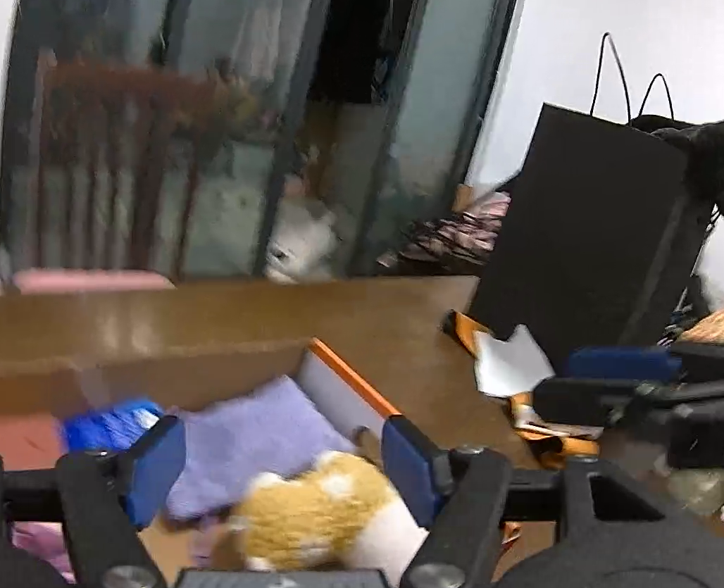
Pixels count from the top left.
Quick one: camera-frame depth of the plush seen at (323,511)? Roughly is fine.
It's 28 cm away.

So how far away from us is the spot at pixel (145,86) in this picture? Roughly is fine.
The spot at pixel (145,86) sits about 100 cm away.

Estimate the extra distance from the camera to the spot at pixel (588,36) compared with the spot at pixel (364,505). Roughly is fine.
Roughly 220 cm farther from the camera.

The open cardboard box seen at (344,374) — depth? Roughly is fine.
I'd say 40 cm.

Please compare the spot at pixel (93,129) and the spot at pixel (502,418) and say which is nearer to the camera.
Closer: the spot at pixel (502,418)

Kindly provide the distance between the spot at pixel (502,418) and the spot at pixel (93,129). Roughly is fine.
That's roughly 109 cm.

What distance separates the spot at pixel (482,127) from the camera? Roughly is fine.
It's 270 cm away.

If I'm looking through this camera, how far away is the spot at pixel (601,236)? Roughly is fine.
58 cm, roughly.

